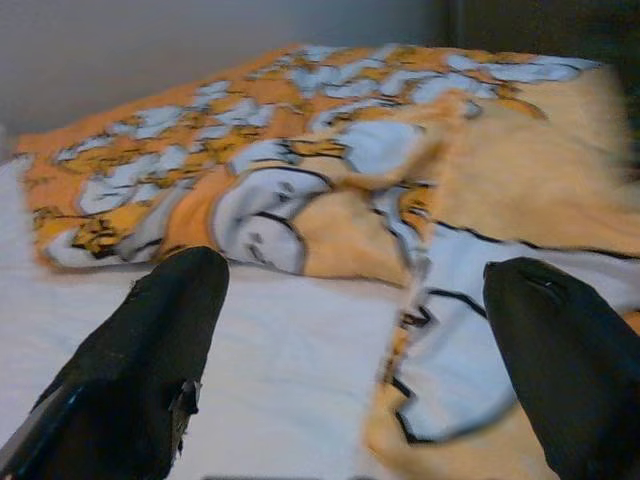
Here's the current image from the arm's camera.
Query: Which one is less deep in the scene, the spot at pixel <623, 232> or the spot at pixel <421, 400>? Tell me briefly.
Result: Pretty sure it's the spot at pixel <421, 400>.
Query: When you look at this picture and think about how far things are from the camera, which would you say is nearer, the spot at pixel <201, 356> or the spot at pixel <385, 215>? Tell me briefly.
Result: Pretty sure it's the spot at pixel <201, 356>.
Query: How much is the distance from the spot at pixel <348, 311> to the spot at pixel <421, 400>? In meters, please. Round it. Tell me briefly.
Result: Approximately 0.11 m.
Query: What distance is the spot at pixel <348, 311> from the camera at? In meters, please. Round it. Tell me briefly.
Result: I'd estimate 0.36 m.
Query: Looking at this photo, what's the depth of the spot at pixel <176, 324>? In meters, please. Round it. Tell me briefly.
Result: The camera is 0.07 m from the spot at pixel <176, 324>.
